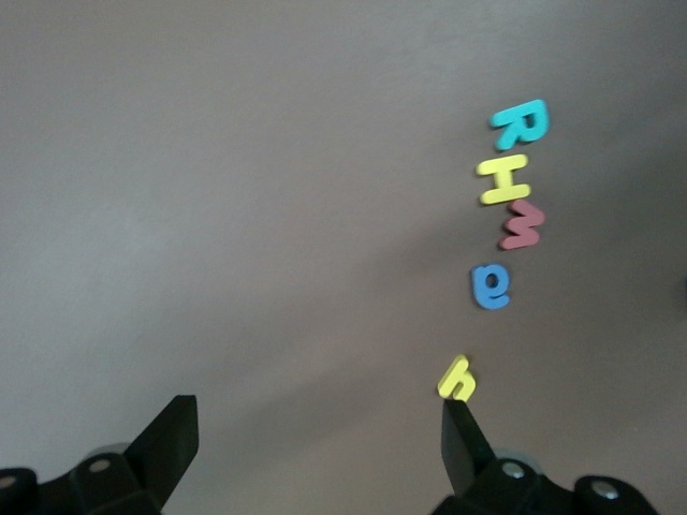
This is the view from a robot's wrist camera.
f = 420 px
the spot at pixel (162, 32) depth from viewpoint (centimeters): 27.1
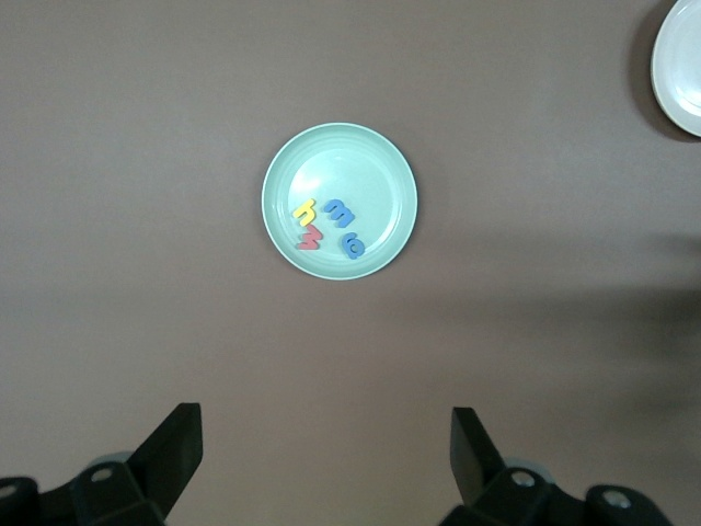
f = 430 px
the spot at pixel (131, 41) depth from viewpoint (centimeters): 53.7
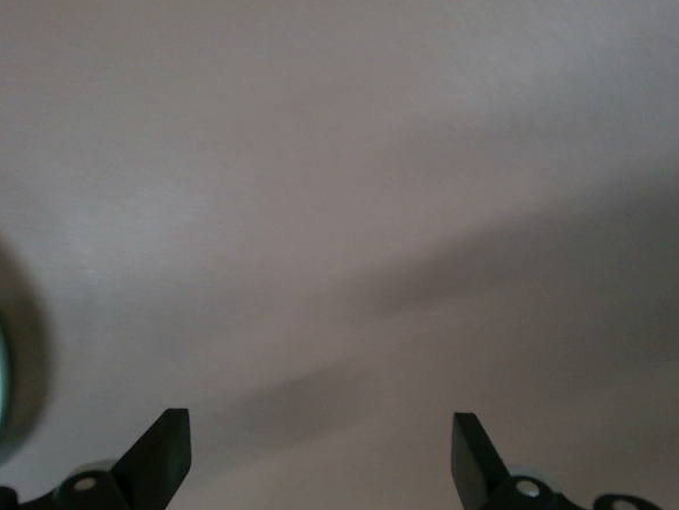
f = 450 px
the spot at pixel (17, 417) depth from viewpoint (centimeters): 28.1
